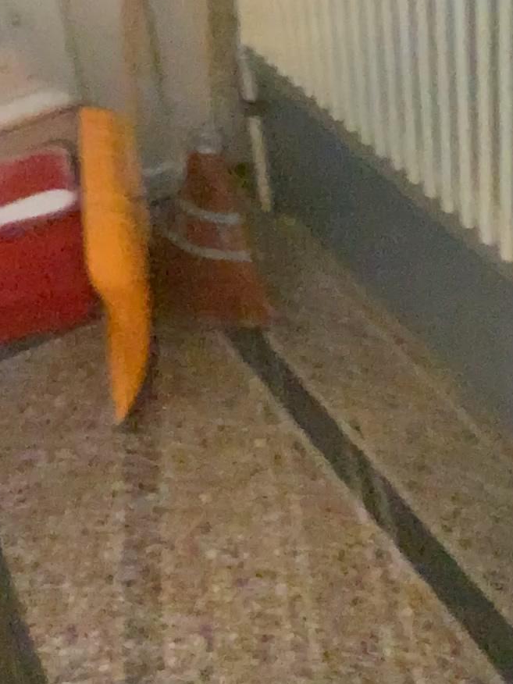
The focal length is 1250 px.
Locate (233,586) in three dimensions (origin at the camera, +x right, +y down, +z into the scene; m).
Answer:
(-0.03, 0.35, 1.87)

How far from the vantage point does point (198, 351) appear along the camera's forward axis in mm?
2293

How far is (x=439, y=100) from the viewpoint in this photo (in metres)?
1.64

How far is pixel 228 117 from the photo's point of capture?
2.49 m

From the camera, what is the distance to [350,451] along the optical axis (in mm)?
2055

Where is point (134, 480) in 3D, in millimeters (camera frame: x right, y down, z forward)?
(-192, 217, 2063)

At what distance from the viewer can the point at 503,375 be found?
196cm

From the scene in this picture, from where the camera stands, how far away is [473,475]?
198 cm

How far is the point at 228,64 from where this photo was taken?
8.01 ft

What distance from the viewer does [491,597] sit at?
1.79 meters

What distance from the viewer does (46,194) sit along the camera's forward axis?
91.4 inches
